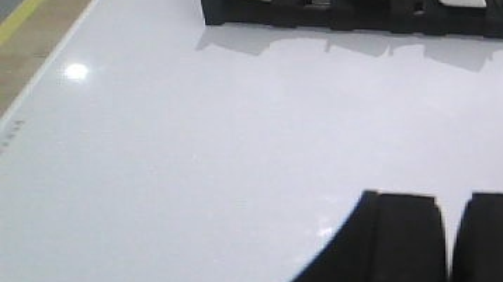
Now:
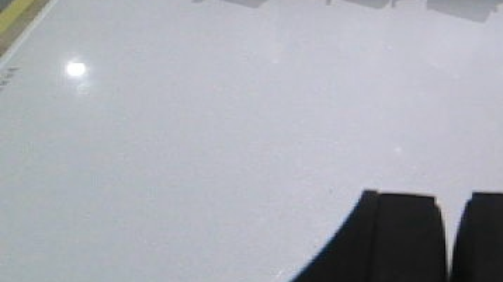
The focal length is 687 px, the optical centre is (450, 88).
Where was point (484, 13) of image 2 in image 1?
[479, 61]
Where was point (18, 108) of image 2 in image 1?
[27, 163]
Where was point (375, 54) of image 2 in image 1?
[373, 104]
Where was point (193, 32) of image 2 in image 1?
[196, 82]
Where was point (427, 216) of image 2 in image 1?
on the gripper
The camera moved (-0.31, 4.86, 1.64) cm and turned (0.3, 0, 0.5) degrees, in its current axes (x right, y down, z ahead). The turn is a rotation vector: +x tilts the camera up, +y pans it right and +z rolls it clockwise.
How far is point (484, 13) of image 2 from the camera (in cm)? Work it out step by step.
Same point in image 1: (479, 61)
Lens distortion: small
Corrected for the turn = (479, 61) rotated by (-0.3, 0, -0.5) degrees = (479, 64)
Parallax in y = 64 - 13 = 51 px
Pixels from centre = 64 - 88 = -24 px
Depth = (focal length * move down - pixels from centre * move ahead) / parallax = (687 * 4.86 - (-24) * 1.64) / 51 = (3338.82 - (-39.36)) / 51 = 3378.18 / 51 = 66.2 cm
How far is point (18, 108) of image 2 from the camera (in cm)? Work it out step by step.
Same point in image 1: (27, 163)
Lens distortion: small
Corrected for the turn = (27, 163) rotated by (-0.3, 0, -0.5) degrees = (27, 170)
Parallax in y = 170 - 108 = 62 px
Pixels from centre = 170 - 88 = 82 px
Depth = (focal length * move down - pixels from centre * move ahead) / parallax = (687 * 4.86 - 82 * 1.64) / 62 = (3338.82 - 134.48) / 62 = 3204.34 / 62 = 51.7 cm
